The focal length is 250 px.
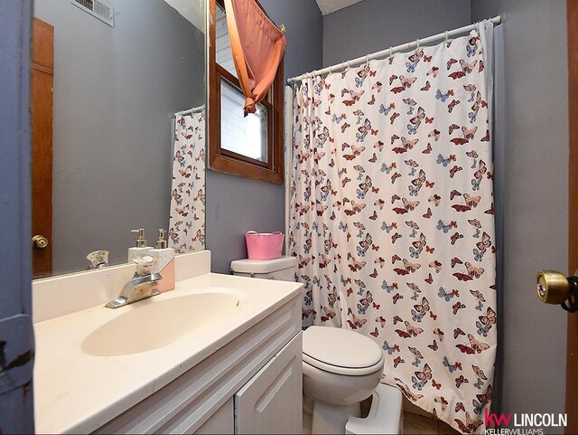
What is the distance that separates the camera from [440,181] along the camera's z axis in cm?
121

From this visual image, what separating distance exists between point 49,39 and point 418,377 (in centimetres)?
184

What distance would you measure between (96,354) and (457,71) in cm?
169

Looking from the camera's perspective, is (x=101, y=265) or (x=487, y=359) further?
(x=487, y=359)

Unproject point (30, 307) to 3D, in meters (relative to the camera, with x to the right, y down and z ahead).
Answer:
(-0.23, 0.08, 0.22)

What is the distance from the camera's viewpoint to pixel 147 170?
84 centimetres

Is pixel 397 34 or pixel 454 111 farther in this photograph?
pixel 397 34

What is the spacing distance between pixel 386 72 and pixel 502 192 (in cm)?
82

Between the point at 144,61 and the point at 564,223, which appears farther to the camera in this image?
the point at 144,61

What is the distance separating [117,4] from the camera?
2.50ft

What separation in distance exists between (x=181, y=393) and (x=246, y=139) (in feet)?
3.77

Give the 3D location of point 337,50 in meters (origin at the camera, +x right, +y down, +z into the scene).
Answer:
(0.40, -1.39, 2.07)

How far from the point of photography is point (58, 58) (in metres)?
0.63

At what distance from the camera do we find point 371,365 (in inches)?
34.7

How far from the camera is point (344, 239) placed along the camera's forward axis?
4.71 feet

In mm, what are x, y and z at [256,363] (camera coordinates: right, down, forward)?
(-69, 304, 520)

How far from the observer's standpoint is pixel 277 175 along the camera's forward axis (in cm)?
151

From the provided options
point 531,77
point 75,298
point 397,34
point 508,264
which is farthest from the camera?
point 397,34

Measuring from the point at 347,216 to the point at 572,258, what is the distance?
1.02m

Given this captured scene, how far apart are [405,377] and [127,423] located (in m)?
1.33

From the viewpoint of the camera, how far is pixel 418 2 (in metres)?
1.80

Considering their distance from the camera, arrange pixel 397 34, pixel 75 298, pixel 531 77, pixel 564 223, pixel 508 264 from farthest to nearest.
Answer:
pixel 397 34 → pixel 508 264 → pixel 531 77 → pixel 75 298 → pixel 564 223

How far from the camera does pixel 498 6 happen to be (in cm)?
111
